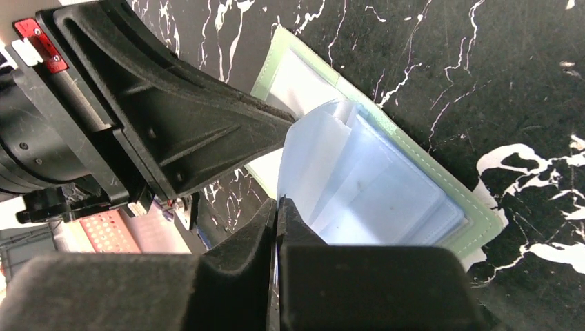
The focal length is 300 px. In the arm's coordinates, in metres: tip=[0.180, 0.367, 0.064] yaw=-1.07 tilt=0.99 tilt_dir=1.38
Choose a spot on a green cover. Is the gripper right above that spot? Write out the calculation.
Green cover: pixel (482, 227)
Where the gripper would land: (327, 186)
Gap right in the image ≈ 0.077 m
Gap up in the image ≈ 0.000 m
Image right, in the arm's axes = (cos(yaw), sin(yaw)) = (cos(-1.07), sin(-1.07)) = (0.480, -0.877)
Image up, in the arm's axes = (-sin(yaw), cos(yaw)) = (0.877, 0.480)
Move = gap right · image right + gap up · image up = 0.077 · (0.480, -0.877) + 0.000 · (0.877, 0.480) = (0.037, -0.068) m
Goal = tip + move = (0.180, 0.367) + (0.037, -0.068) = (0.217, 0.299) m
Length of the move = √(0.037² + (-0.068)²) = 0.077 m
Lined up (within 0.02 m)? 0.077 ≥ 0.02, so no
